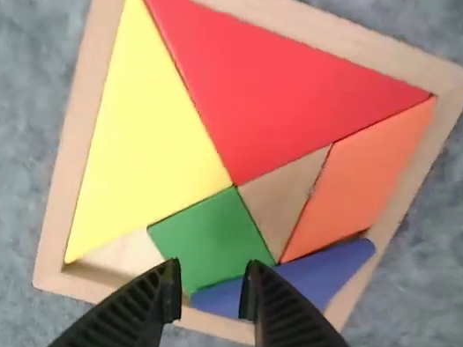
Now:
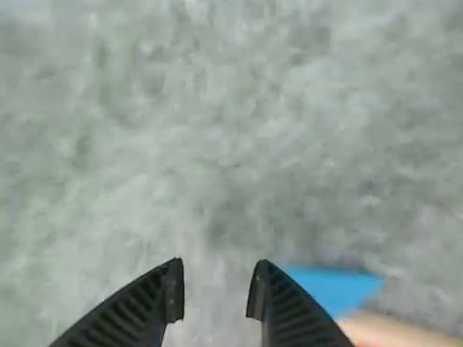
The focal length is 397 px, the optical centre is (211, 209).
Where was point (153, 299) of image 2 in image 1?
on the gripper
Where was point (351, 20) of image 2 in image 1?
out of view
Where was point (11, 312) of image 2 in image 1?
out of view
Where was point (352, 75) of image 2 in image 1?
out of view
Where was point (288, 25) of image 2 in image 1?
out of view
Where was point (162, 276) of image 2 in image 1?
on the gripper
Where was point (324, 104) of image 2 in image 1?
out of view
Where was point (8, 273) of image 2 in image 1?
out of view
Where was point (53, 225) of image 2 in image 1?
out of view
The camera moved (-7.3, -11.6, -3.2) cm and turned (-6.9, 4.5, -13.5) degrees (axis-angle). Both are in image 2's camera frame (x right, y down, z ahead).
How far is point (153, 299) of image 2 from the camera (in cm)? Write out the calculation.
Match in image 1: it moves with the camera, so can't triangulate
Estimated depth: about 10.8 cm
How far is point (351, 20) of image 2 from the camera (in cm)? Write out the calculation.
Match in image 1: out of view, so can't triangulate
Estimated depth: about 10.3 cm
